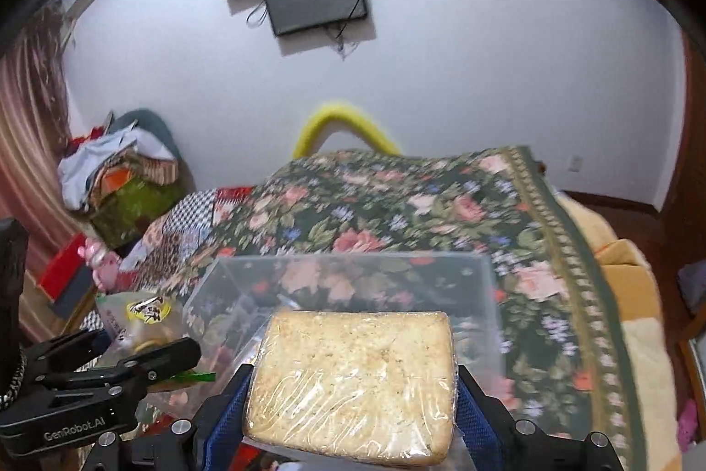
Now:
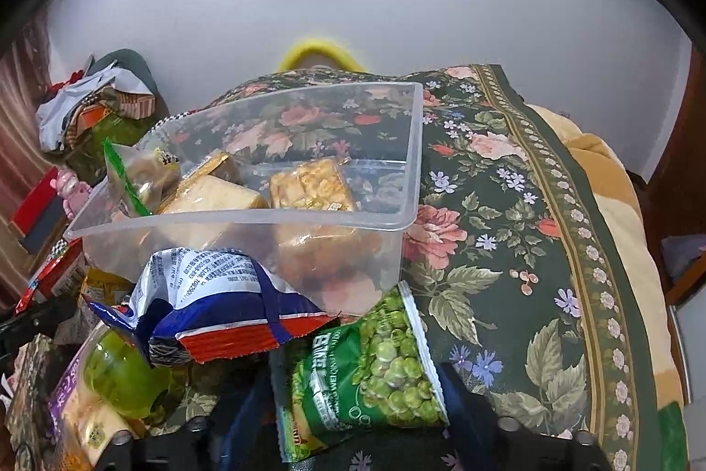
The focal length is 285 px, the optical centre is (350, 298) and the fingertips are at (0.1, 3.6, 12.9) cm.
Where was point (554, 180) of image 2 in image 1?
[590, 320]
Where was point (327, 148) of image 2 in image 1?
[391, 300]
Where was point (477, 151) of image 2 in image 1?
[524, 291]
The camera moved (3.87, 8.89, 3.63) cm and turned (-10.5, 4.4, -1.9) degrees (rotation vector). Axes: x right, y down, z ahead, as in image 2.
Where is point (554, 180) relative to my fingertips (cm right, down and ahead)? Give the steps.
Match in image 1: (590, 320)
Lens distortion: too large to triangulate
Depth ≈ 17.7 cm
Right of the camera ≈ 17.0 cm
Down from the camera ≈ -9.8 cm
From the fingertips = (right, down, depth) - fingertips = (17.0, -9.8, 17.7) - (0.1, 3.6, 12.9) = (16.9, -13.4, 4.8) cm
If I closed now, would that point be between the fingertips? no
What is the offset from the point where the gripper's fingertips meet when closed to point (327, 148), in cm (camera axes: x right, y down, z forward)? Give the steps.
Match in image 1: (391, 300)
Lens distortion: too large to triangulate
Depth ≈ 22.6 cm
Right of the camera ≈ -2.0 cm
Down from the camera ≈ -13.2 cm
From the fingertips = (right, down, depth) - fingertips = (-2.0, -13.2, 22.6) - (0.1, 3.6, 12.9) = (-2.1, -16.8, 9.7) cm
If I closed now, would that point be between the fingertips? no
